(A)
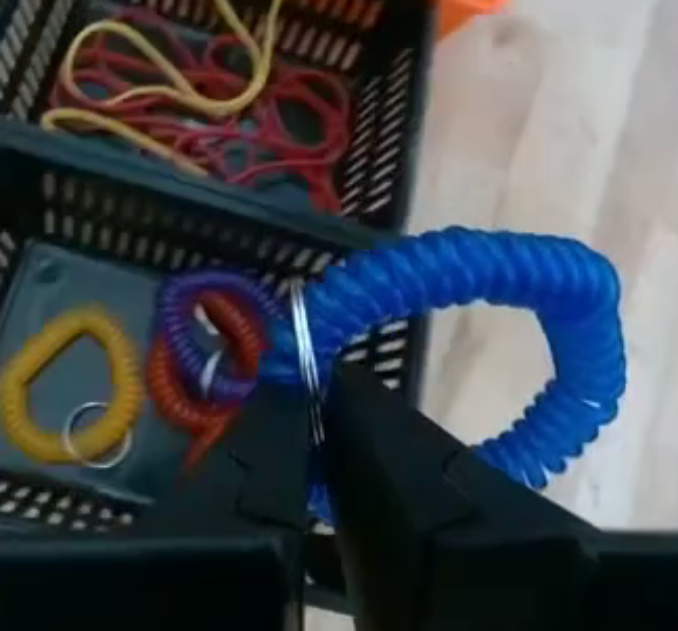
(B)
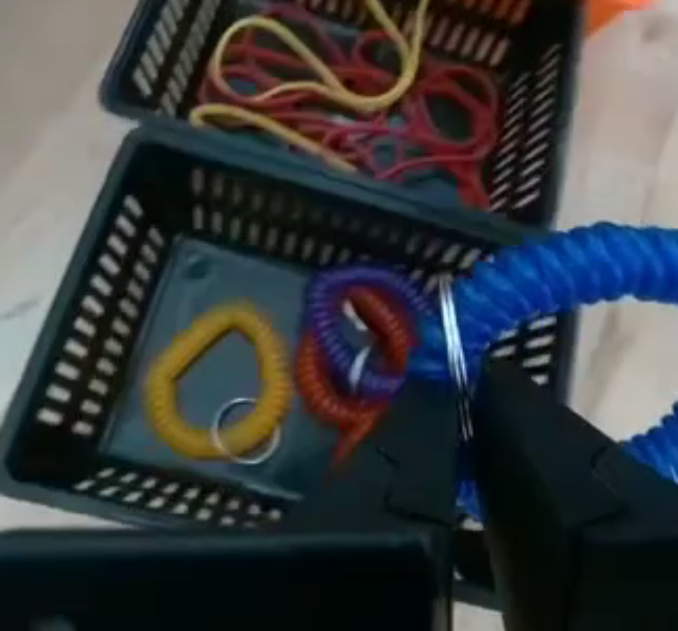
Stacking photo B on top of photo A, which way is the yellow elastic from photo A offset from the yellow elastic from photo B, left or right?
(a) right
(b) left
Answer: (b)
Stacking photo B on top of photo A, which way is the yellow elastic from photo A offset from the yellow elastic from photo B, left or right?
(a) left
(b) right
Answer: (a)
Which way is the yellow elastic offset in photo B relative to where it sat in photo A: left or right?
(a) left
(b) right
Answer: (b)
